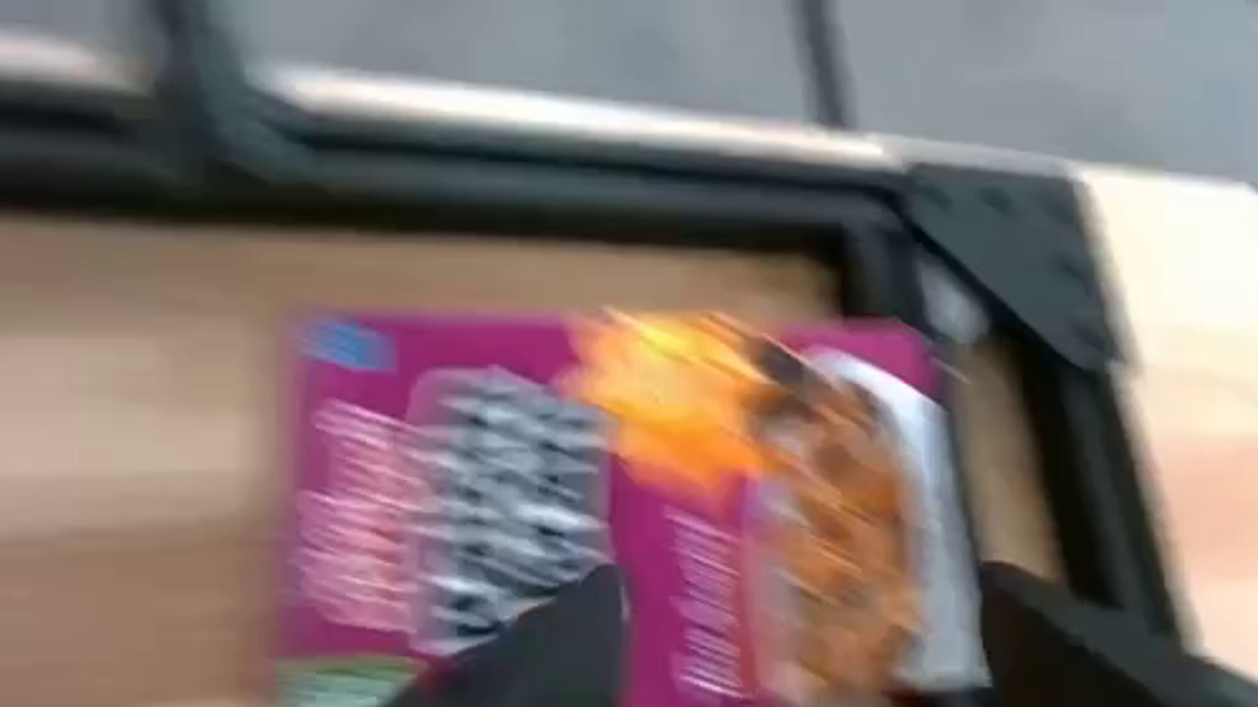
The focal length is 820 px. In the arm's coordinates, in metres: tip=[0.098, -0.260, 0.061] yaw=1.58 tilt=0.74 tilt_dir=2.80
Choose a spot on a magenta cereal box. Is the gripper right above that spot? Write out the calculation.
Magenta cereal box: at (607, 521)
Going straight down, the gripper lands at: (676, 651)
Offset right in the image ≈ -0.024 m
Offset up in the image ≈ 0.017 m
Image right, in the arm's axes = (cos(yaw), sin(yaw)) = (cos(1.58), sin(1.58)) = (-0.009, 1.000)
Image up, in the arm's axes = (-sin(yaw), cos(yaw)) = (-1.000, -0.009)
Move = offset right · image right + offset up · image up = -0.024 · (-0.009, 1.000) + 0.017 · (-1.000, -0.009) = (-0.017, -0.024) m
New position = tip + move = (0.098, -0.260) + (-0.017, -0.024) = (0.081, -0.284) m
Distance to move = √((-0.017)² + (-0.024)²) = 0.029 m
Lined up (within 0.02 m)? 0.029 ≥ 0.02, so no
